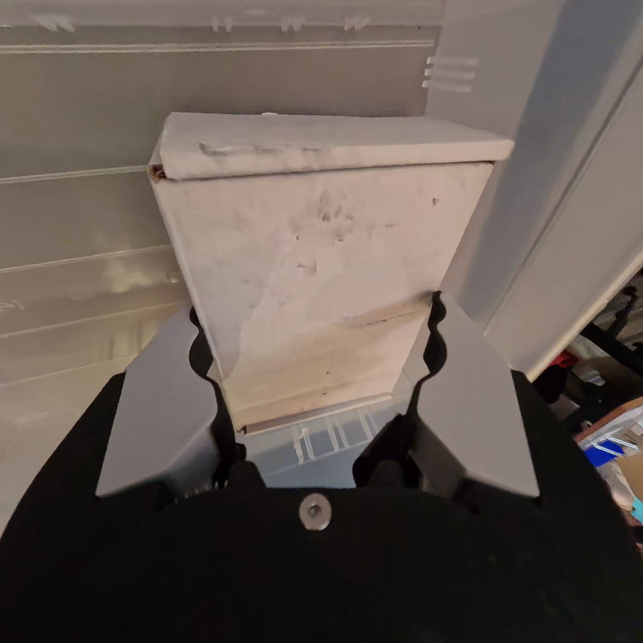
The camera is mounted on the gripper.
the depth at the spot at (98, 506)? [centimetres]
The spot at (98, 506) sits about 5.4 centimeters away.
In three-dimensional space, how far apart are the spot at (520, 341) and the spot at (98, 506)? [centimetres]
Looks like 14.1 centimeters.
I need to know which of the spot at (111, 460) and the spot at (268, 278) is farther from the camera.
That's the spot at (268, 278).
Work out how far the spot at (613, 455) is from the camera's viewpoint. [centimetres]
Maybe 184.0 centimeters.
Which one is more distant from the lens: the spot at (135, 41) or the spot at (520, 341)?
The spot at (520, 341) is the farther one.
